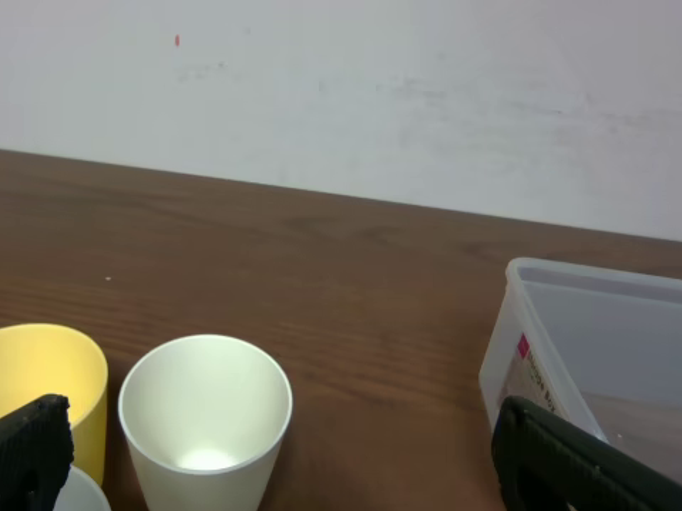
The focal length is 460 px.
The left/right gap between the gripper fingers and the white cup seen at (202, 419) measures 0.04 m to the left.
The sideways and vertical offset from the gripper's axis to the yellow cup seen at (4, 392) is 0.14 m to the left and 0.09 m down.
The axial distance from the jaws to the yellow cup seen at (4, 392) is 0.11 m.
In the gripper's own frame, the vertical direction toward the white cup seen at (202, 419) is down.
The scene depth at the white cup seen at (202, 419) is 0.26 m.
